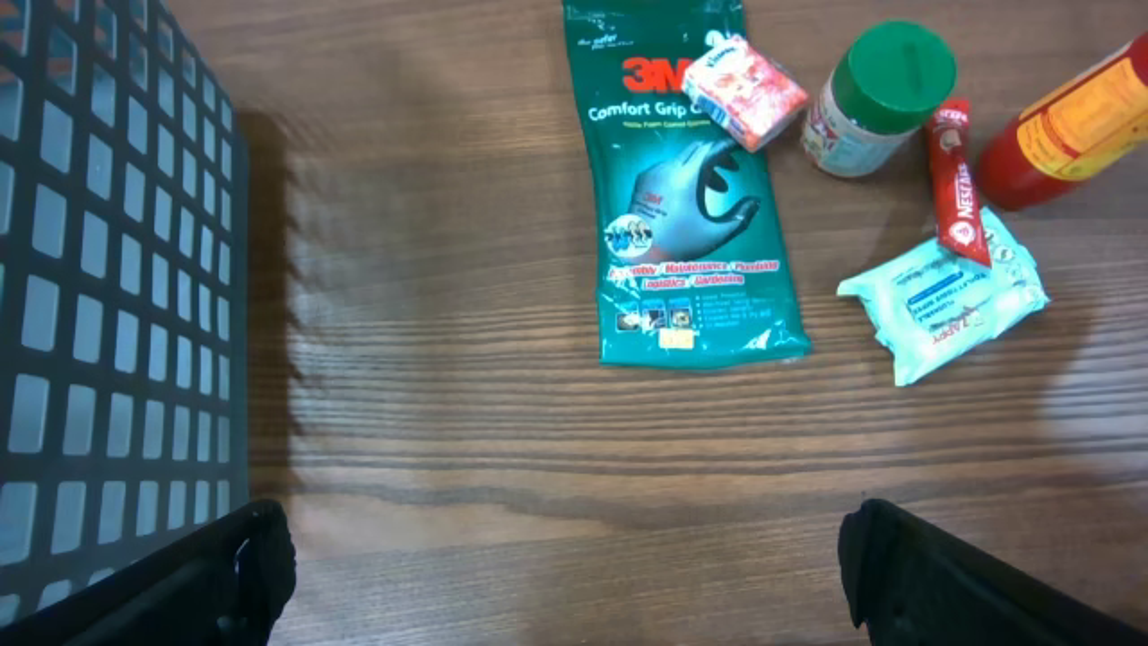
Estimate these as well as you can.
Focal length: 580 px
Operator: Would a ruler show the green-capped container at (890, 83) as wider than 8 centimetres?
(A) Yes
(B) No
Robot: (B) No
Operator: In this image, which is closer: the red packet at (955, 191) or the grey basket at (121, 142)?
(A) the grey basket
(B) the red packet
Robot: (A) the grey basket
